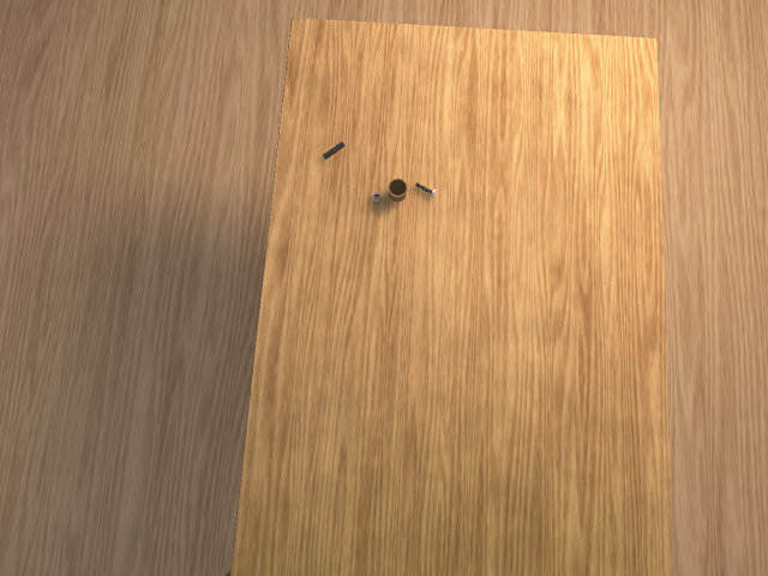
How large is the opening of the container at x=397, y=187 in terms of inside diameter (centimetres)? approx. 3 cm
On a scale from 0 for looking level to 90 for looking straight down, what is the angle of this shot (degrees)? approx. 79 degrees
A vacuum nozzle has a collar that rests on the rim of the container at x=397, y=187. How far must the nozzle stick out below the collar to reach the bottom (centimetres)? approx. 3 cm
